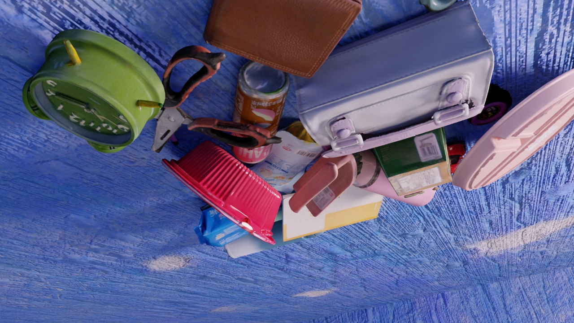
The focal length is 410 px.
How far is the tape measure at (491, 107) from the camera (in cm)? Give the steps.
Opposite edges: (499, 86), (474, 125)
Physical size parallel to the image plane: about 6.3 cm
Size in the image = sqrt((499 - 474)^2 + (125 - 86)^2) = 46 px
Distance = focal length * physical size / size in the image = 410 * 6.3 / 46 = 56.2 cm
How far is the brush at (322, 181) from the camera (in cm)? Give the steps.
Opposite edges: (292, 211), (353, 155)
Physical size parallel to the image plane: about 12.1 cm
Size in the image = sqrt((353 - 292)^2 + (211 - 155)^2) = 83 px
Distance = focal length * physical size / size in the image = 410 * 12.1 / 83 = 59.8 cm
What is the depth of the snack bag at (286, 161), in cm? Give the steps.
Opposite edges: (301, 122), (259, 176)
Physical size parallel to the image plane: about 10.7 cm
Size in the image = sqrt((301 - 259)^2 + (176 - 122)^2) = 68 px
Distance = focal length * physical size / size in the image = 410 * 10.7 / 68 = 64.5 cm
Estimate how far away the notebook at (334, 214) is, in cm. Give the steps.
Opposite edges: (282, 221), (383, 196)
Physical size parallel to the image plane: about 19.8 cm
Size in the image = sqrt((383 - 282)^2 + (221 - 196)^2) = 104 px
Distance = focal length * physical size / size in the image = 410 * 19.8 / 104 = 78.1 cm
